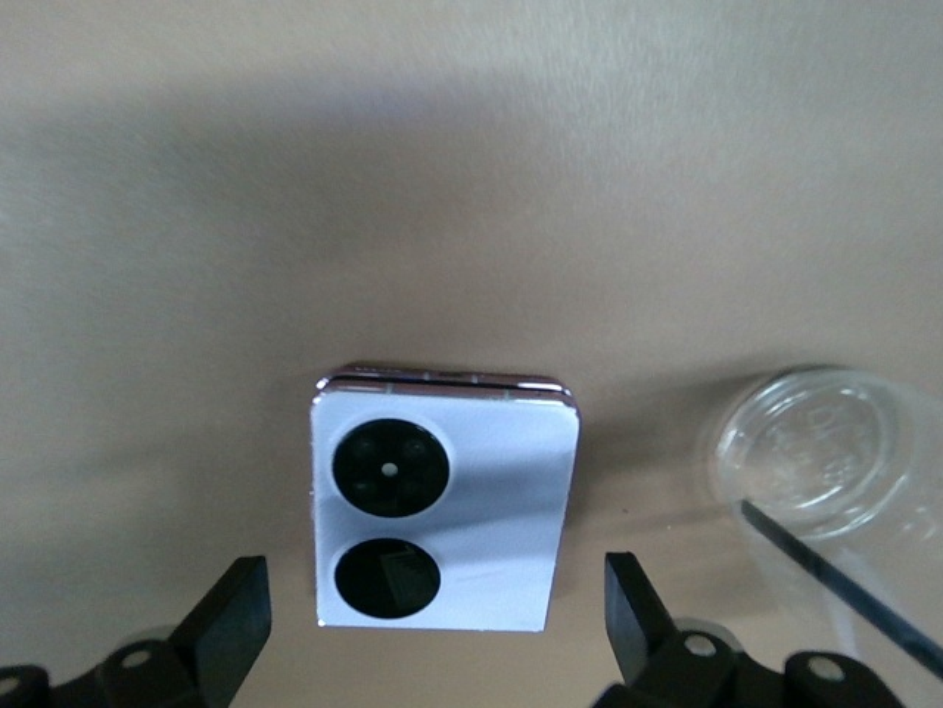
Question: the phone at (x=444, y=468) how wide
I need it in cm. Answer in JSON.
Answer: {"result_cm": 7.3}

